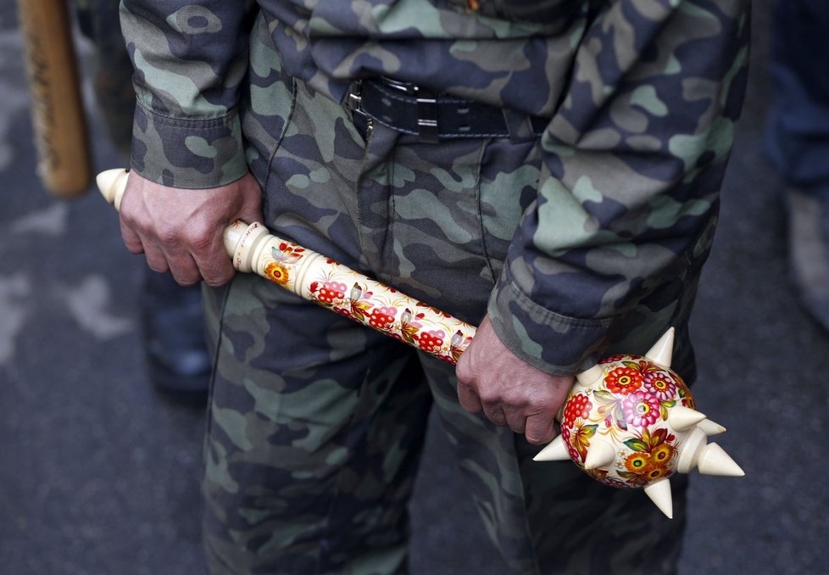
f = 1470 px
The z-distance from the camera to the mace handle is 1.5 metres.
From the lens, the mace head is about 1.4 metres away.
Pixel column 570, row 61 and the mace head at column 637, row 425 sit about 0.3 metres from each other.
